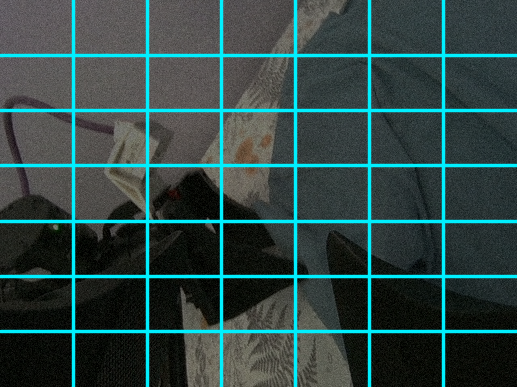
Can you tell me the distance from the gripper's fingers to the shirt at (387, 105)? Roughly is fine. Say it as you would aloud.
Twenty centimetres.
